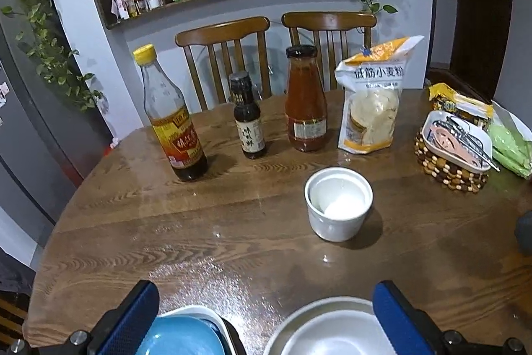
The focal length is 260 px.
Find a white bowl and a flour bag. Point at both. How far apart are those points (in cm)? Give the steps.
White bowl: at (338, 197), depth ~ 33.5 cm
Flour bag: at (371, 77), depth ~ 33.9 cm
Difference across the image ~ 19.9 cm
Depth difference = 33.9 - 33.5 = 0.4 cm
Distance = sqrt(difference across the image**2 + depth difference**2) = sqrt(19.9**2 + 0.4**2) = 19.9 cm
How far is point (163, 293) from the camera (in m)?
0.31
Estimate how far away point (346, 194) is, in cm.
32.9
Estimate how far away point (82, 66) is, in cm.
90.0
